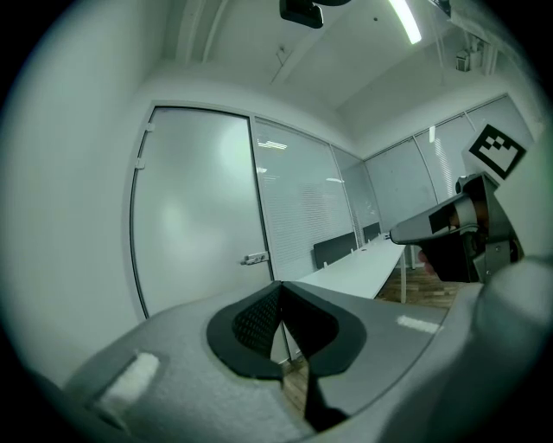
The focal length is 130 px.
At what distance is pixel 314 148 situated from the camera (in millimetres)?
1463

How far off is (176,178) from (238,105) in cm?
98.3

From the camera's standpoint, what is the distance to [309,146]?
1.418m

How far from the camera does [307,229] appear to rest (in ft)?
3.771

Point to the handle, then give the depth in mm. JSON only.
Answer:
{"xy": [254, 258], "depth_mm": 860}

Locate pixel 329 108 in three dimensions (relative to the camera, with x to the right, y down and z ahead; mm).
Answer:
(1084, -2323, 2107)

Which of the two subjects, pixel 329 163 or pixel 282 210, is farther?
pixel 329 163

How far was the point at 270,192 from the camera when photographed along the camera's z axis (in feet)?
3.371

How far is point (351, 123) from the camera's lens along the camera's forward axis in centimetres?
221.0

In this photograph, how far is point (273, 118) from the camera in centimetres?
115.7

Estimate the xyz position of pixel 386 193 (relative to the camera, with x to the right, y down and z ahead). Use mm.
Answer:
(1986, -491, 1939)

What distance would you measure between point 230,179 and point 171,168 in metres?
0.405

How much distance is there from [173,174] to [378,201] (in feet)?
9.575

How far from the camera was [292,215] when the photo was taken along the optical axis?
3.594 feet

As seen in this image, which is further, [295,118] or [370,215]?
[370,215]

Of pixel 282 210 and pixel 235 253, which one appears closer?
pixel 235 253

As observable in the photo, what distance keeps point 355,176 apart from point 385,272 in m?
1.653

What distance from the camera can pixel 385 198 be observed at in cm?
196.4
